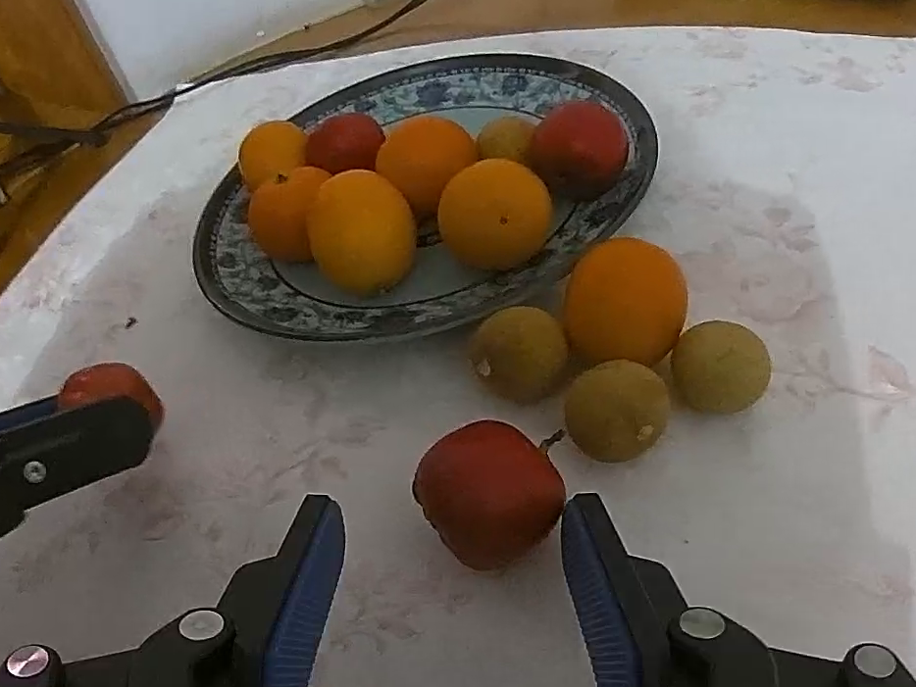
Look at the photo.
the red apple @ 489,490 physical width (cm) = 3
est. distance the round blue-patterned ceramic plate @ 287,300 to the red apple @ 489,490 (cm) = 11
